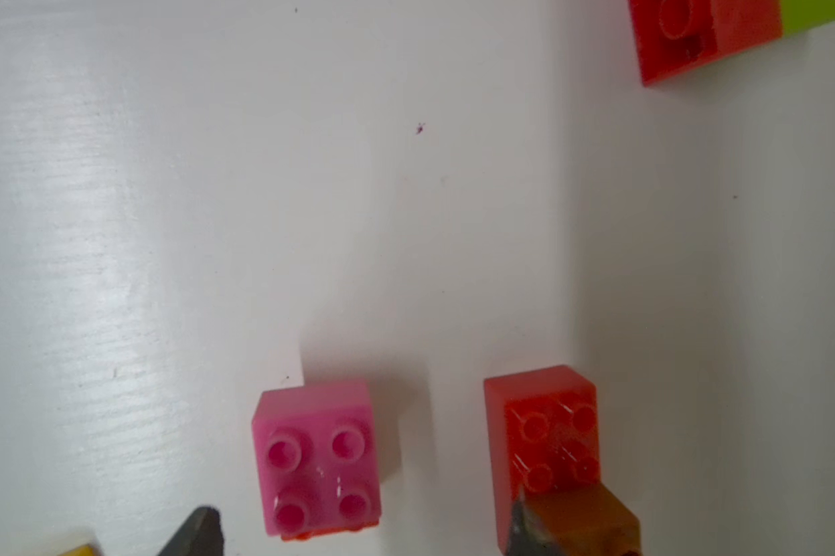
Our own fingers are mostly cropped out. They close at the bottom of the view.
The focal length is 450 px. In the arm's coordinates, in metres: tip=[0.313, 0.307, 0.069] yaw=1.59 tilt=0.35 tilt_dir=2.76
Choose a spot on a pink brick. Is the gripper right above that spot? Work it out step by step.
Pink brick: pixel (317, 455)
Going straight down, the gripper lands at: (348, 478)
Offset right in the picture ≈ -0.008 m
Offset up in the picture ≈ 0.005 m
Picture right, in the arm's axes = (cos(yaw), sin(yaw)) = (cos(1.59), sin(1.59)) = (-0.019, 1.000)
Picture up, in the arm's axes = (-sin(yaw), cos(yaw)) = (-1.000, -0.019)
Move = offset right × picture right + offset up × picture up = -0.008 × (-0.019, 1.000) + 0.005 × (-1.000, -0.019) = (-0.005, -0.008) m
New position = tip + move = (0.313, 0.307) + (-0.005, -0.008) = (0.308, 0.299) m
Length of the move = √((-0.005)² + (-0.008)²) = 0.009 m
Lined up (within 0.02 m)? 0.009 < 0.02, so yes
